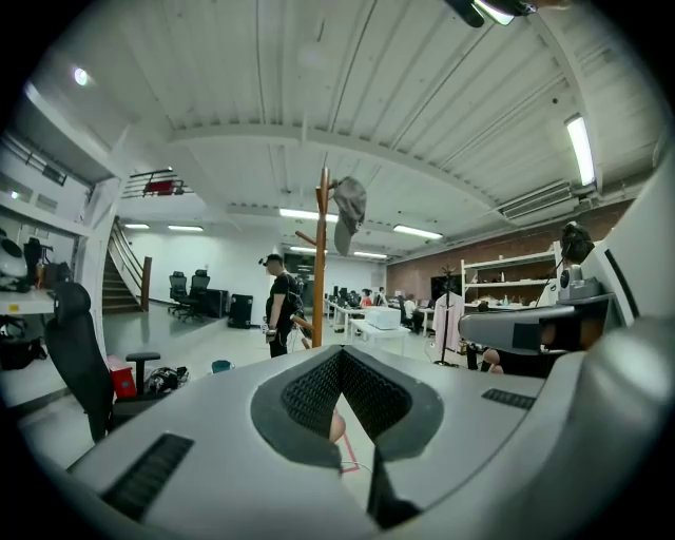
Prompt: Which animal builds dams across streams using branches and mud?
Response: The beaver

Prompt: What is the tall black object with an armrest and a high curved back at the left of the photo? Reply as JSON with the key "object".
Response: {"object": "office chair"}

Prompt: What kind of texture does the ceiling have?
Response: Ribbed, with long parallel lines

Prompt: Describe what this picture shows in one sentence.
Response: A wide fisheye view of a bright indoor workspace with desks, shelves, office chairs and several people, seen past grey gripper parts in the foreground.

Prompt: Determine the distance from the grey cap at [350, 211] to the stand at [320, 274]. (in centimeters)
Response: 21

